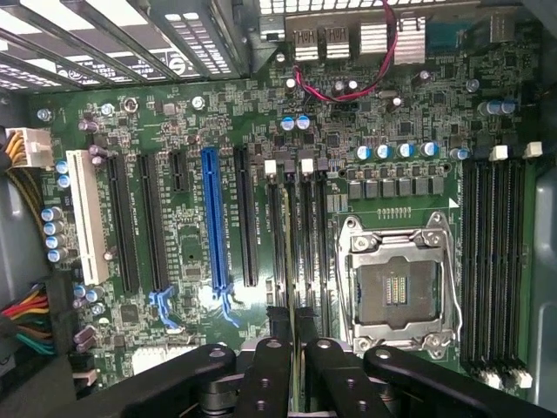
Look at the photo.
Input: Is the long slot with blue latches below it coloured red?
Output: No, that slot is blue.
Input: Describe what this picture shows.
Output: A black gripper reaches in from the bottom edge over a green computer motherboard with memory slots, expansion slots and a metal-framed processor socket.
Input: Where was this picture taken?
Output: Inside an open computer case
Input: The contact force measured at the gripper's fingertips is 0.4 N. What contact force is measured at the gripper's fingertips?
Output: 0.4 N
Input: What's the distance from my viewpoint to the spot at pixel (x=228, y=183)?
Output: 22.3 centimetres.
